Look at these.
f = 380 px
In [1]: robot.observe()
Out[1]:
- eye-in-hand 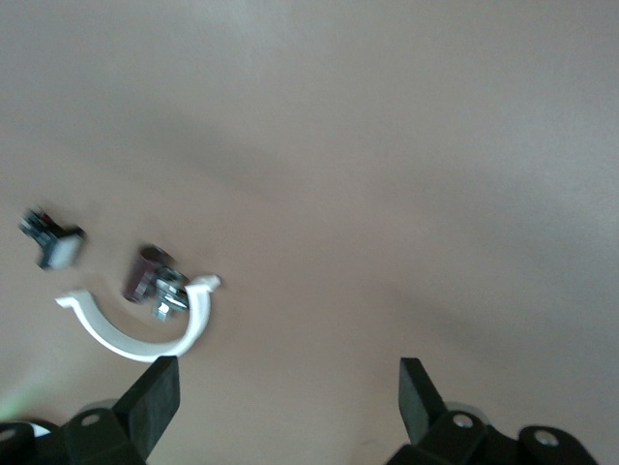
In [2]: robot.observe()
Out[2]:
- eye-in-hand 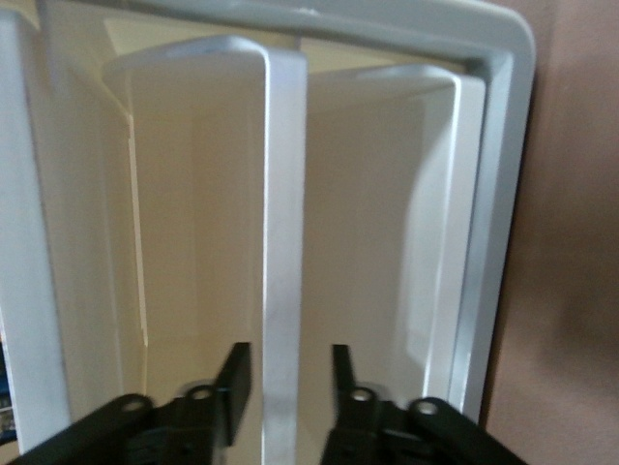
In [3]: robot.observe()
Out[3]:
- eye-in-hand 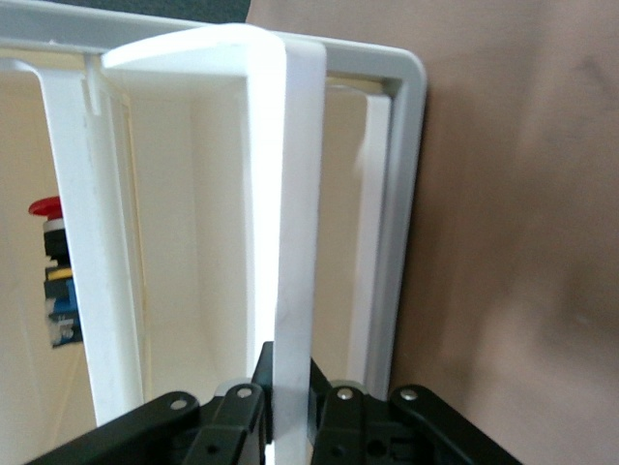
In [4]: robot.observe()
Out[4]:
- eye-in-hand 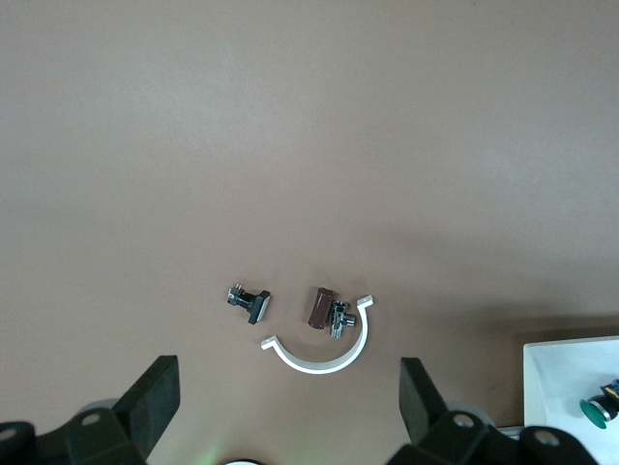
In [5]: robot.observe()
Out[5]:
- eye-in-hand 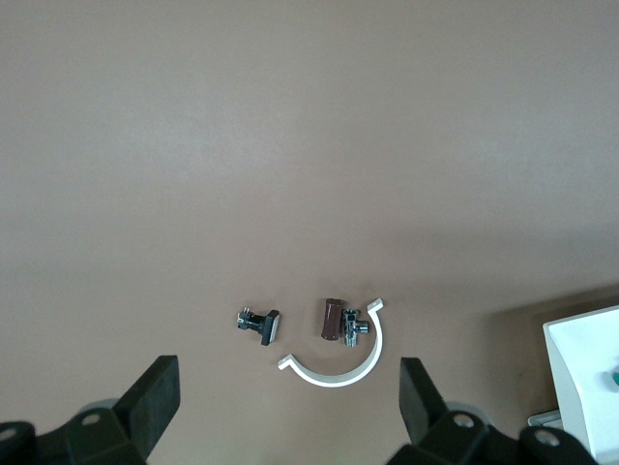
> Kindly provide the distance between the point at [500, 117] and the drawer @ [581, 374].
0.390 meters
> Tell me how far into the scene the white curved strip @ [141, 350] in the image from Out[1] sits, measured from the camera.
0.450 meters
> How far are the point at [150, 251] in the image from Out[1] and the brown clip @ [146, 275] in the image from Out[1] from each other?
0.026 meters
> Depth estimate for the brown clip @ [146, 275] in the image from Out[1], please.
0.396 meters
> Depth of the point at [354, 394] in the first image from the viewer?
0.432 meters
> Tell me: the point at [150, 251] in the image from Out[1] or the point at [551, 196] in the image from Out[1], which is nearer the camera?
The point at [551, 196] in the image from Out[1]
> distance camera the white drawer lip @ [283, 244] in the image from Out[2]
0.105 meters
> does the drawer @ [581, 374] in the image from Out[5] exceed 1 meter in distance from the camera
No
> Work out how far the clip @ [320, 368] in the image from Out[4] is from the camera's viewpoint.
0.629 meters
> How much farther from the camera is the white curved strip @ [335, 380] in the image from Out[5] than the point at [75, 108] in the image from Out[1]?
0.243 meters
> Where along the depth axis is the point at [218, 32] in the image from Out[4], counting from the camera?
0.551 meters
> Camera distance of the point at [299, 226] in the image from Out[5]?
0.596 meters
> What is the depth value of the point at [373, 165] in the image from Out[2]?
0.187 meters
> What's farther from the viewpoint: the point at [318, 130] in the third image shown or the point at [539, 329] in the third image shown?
The point at [539, 329] in the third image shown
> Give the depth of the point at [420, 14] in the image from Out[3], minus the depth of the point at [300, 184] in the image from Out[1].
-0.174 meters
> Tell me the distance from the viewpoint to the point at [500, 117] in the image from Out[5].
0.562 meters
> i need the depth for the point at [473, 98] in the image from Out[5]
0.559 meters
